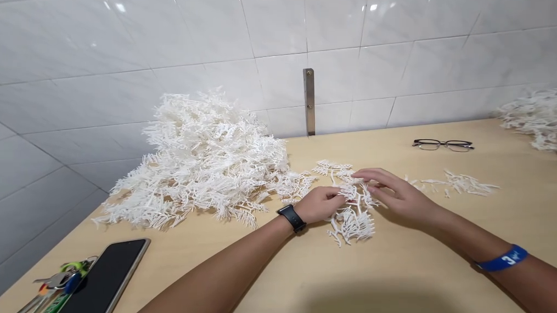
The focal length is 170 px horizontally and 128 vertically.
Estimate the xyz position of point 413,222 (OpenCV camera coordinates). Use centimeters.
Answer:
(21.7, 14.0, 28.0)

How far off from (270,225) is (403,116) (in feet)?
2.301

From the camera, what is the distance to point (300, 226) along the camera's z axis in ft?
1.001

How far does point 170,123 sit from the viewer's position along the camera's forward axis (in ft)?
1.274

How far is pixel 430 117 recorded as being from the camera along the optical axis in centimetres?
65.1

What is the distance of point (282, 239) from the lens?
29.8 centimetres

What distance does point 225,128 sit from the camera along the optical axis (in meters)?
0.368

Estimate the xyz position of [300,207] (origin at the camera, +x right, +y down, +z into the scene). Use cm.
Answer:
(4.1, 12.1, 32.1)

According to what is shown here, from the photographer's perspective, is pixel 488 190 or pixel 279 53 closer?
pixel 488 190

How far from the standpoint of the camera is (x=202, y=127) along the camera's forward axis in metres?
0.369

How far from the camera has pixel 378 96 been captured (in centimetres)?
57.5

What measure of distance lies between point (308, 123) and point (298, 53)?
0.293m

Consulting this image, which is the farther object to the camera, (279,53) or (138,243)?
(279,53)

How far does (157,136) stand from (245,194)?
0.251 metres

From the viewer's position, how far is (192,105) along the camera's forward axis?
0.413 metres

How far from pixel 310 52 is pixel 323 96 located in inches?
6.84

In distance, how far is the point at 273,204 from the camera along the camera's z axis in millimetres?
407

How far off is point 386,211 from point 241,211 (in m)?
0.285

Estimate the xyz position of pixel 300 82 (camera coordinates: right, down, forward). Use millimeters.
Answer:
(69, -311, 529)

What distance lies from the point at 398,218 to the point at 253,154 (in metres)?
0.311
